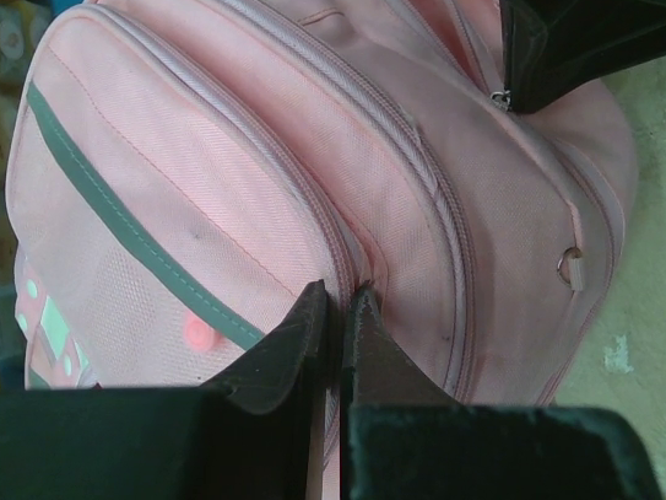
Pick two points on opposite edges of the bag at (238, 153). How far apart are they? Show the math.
True size ≈ 29.6 cm
Endpoints: (13, 145), (634, 168)
Apparent size = √((634 − 13)² + (168 − 145)²) = 621 px
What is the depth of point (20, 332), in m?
0.530
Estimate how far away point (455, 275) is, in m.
0.146
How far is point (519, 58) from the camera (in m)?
0.165
